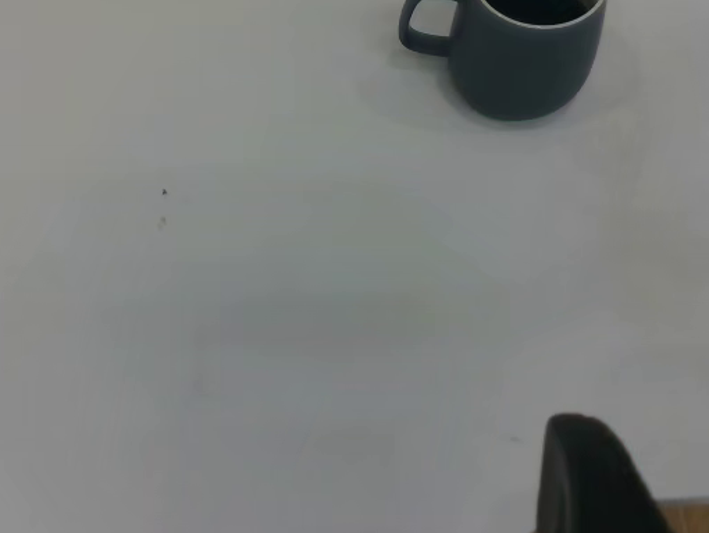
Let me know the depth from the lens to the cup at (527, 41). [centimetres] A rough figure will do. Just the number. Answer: 51
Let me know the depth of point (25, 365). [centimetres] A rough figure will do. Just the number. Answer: 51
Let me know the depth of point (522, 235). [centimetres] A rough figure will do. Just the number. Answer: 54
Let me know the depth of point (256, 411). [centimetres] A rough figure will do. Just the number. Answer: 50
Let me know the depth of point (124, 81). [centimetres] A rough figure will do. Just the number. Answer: 61
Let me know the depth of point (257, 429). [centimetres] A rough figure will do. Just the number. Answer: 49
